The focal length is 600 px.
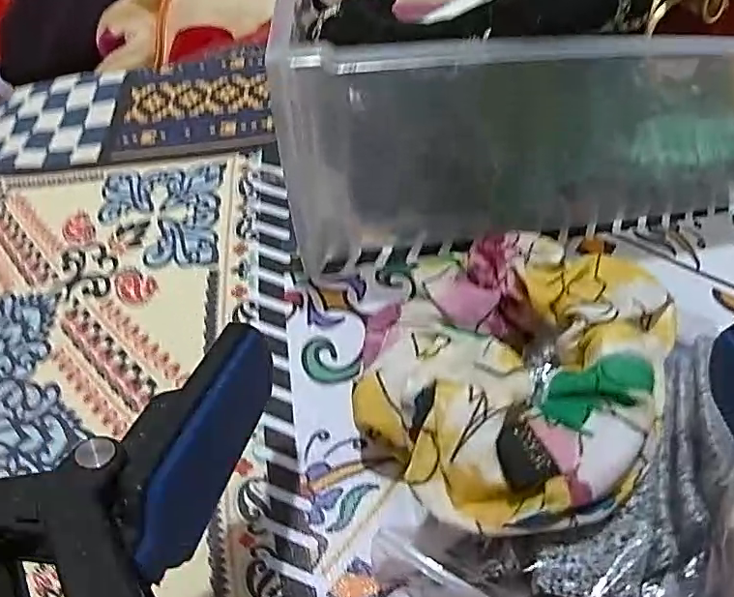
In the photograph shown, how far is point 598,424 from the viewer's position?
106 millimetres

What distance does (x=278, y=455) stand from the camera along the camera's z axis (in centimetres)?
15.2

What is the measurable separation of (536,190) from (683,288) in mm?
60

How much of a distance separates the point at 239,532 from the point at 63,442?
0.194 feet

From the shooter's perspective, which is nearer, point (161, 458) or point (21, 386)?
point (161, 458)

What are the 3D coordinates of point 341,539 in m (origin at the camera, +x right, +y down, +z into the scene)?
(-0.008, 0.059, 0.137)

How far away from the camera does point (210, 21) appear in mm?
577

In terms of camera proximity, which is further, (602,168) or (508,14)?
(602,168)

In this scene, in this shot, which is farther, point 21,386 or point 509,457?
point 21,386

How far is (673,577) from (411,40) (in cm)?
15.4

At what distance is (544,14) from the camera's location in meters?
0.131

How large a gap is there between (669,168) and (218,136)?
175mm

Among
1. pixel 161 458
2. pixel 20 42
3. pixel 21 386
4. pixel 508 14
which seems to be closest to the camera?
pixel 161 458

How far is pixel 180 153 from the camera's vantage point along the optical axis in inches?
9.06

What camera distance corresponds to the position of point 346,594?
0.422ft

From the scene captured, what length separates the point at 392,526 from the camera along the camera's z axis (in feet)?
0.450

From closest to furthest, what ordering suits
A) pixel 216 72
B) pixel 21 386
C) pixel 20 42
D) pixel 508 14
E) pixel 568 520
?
pixel 568 520 → pixel 508 14 → pixel 21 386 → pixel 216 72 → pixel 20 42

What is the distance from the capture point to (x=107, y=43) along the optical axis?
0.587 metres

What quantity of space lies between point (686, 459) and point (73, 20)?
0.788 meters

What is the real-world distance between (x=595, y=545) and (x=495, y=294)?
0.069 m

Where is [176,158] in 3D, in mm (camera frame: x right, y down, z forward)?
(-79, -53, 228)

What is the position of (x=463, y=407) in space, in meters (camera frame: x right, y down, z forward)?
(0.018, 0.021, 0.113)

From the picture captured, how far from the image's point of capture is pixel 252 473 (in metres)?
0.149
